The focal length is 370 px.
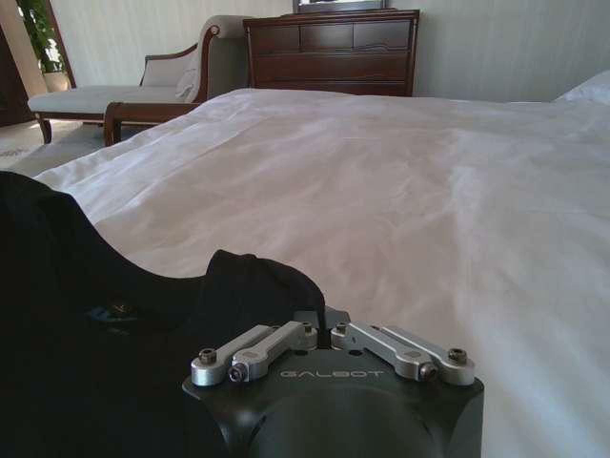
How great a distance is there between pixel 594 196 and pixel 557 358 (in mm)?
267

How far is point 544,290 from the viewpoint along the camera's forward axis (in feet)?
0.936

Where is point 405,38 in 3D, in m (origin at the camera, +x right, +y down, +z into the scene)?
(0.653, -1.190, 2.290)

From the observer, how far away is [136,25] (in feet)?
10.621

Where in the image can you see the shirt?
(114, 316)

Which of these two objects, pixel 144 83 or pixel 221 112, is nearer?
pixel 221 112

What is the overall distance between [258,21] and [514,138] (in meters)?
2.341

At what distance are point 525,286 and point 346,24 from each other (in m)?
2.461

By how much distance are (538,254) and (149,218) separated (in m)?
0.393

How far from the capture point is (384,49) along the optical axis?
2344 millimetres

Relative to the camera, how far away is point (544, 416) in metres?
0.204

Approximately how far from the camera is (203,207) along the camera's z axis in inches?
17.76

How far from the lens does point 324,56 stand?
2463mm

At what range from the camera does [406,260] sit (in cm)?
33.5

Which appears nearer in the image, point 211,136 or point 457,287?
point 457,287

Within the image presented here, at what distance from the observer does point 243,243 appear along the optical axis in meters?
0.372

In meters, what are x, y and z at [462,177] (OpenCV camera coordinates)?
(0.214, -0.070, 0.488)

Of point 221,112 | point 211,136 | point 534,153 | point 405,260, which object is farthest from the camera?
point 221,112
